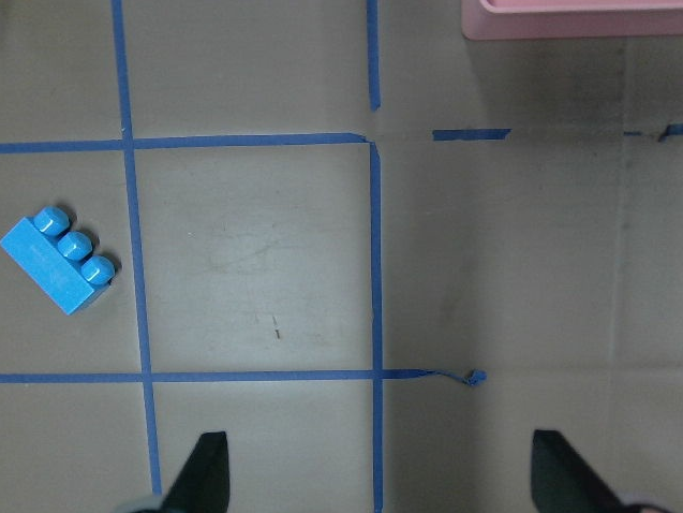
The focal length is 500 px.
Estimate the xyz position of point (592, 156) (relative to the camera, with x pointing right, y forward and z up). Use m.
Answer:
(0.241, 0.477, 0.096)

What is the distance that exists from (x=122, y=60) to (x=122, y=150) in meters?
0.084

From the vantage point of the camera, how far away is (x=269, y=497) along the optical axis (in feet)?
1.753

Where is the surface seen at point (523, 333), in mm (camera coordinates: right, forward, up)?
(185, 503, -78)

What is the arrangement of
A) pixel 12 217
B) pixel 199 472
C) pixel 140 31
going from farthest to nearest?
pixel 12 217
pixel 140 31
pixel 199 472

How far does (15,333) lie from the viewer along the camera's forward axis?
20.34 inches

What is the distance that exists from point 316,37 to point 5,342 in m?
0.444

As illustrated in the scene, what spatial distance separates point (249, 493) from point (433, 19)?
514 millimetres

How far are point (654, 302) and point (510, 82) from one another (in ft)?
0.858

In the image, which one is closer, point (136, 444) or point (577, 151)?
point (577, 151)

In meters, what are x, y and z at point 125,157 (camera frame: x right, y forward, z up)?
(-0.211, 0.488, 0.097)

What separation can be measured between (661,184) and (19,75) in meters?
0.628

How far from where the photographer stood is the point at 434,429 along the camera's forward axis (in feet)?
1.703

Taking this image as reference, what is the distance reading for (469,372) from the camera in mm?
510

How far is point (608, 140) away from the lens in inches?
18.67

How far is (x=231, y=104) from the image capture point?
1.568 feet

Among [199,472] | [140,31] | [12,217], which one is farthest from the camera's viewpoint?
[12,217]

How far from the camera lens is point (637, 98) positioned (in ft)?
1.536

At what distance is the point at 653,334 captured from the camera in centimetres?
50.0

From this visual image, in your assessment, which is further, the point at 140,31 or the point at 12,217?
the point at 12,217

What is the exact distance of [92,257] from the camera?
489 mm

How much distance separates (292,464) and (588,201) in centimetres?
40.4

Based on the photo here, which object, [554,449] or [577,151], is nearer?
[554,449]
